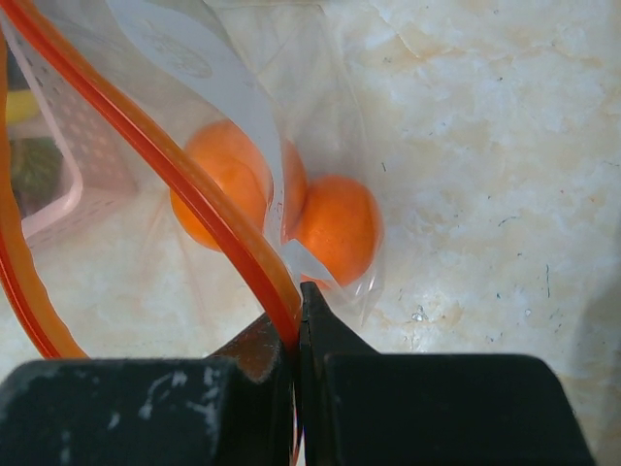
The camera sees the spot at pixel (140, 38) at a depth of 30.3 cm.
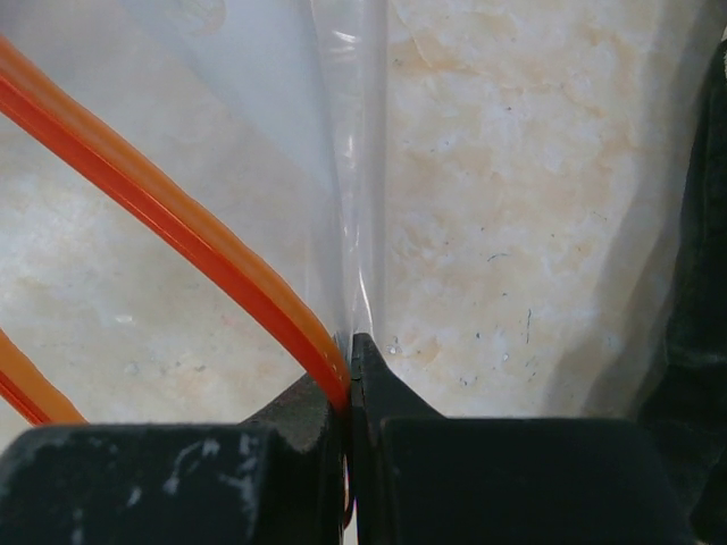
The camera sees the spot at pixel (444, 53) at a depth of 31.6 cm.
